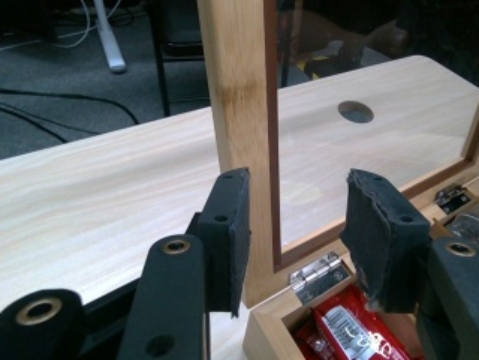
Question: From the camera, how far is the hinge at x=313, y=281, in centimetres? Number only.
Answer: 19.2

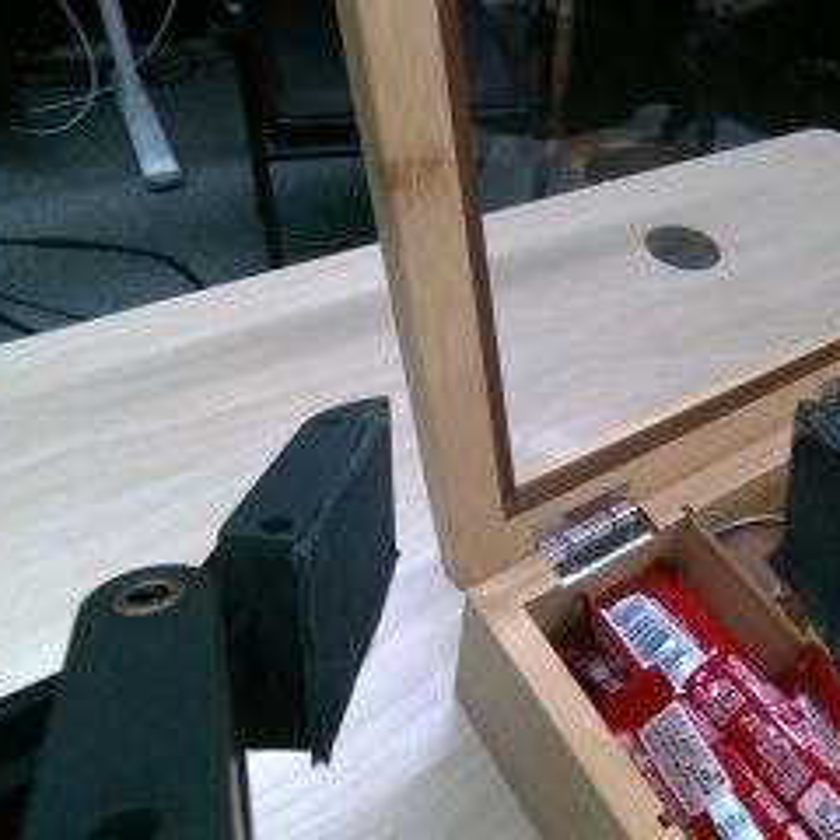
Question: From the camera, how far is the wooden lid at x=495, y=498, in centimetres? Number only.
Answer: 22.0

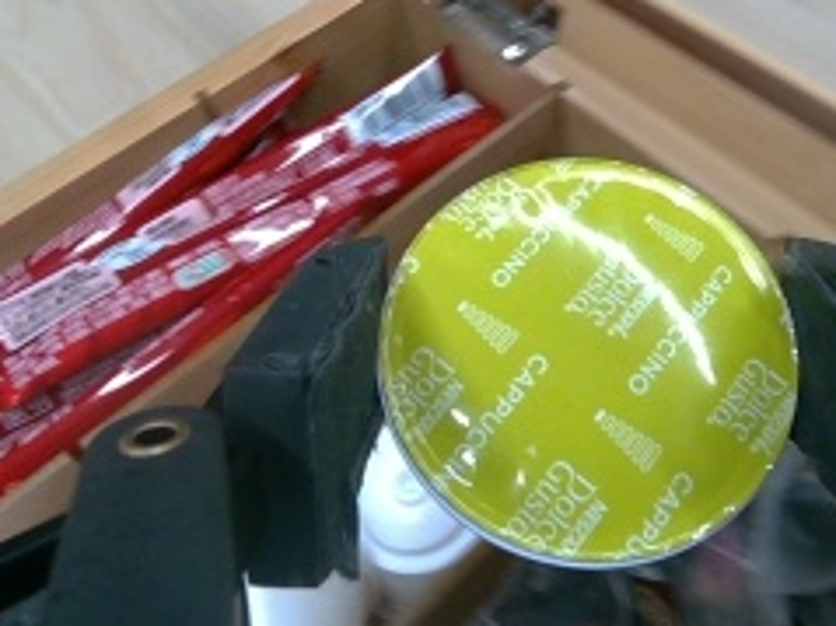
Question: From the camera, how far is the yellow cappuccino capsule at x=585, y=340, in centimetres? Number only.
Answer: 7.9

